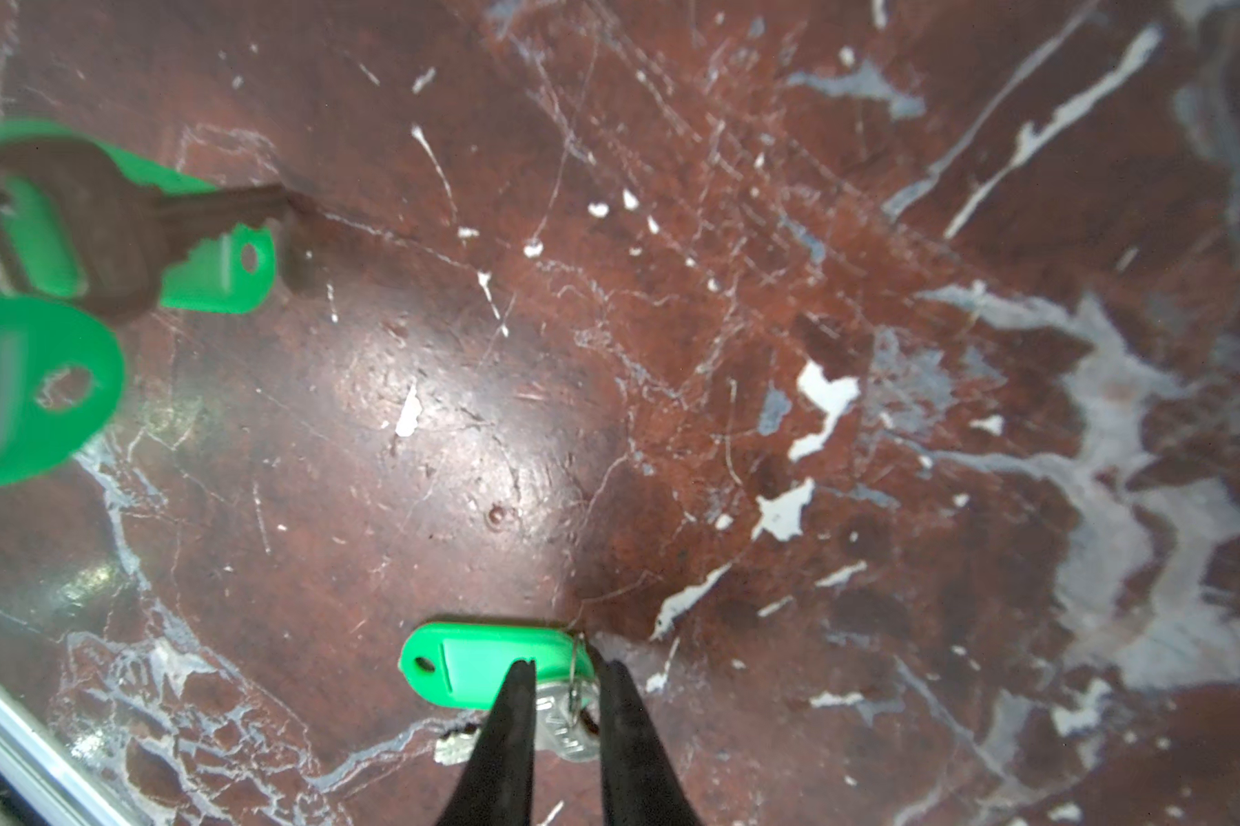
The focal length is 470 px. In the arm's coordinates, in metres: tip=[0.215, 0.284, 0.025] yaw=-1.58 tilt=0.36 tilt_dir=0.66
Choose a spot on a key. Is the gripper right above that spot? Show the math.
Key: pixel (565, 726)
Where the gripper would land: (571, 633)
Gap right in the picture: about -0.001 m
Gap up in the picture: about -0.022 m
Picture right, in the arm's axes = (cos(yaw), sin(yaw)) = (cos(-1.58), sin(-1.58)) = (-0.009, -1.000)
Picture up, in the arm's axes = (-sin(yaw), cos(yaw)) = (1.000, -0.009)
Move = gap right * picture right + gap up * picture up = -0.001 * (-0.009, -1.000) + (-0.022) * (1.000, -0.009) = (-0.022, 0.001) m
New position = tip + move = (0.215, 0.284) + (-0.022, 0.001) = (0.193, 0.285) m
Distance to move = sqrt((-0.022)^2 + 0.001^2) = 0.022 m
Lined up (within 0.02 m)? 0.022 >= 0.02, so no
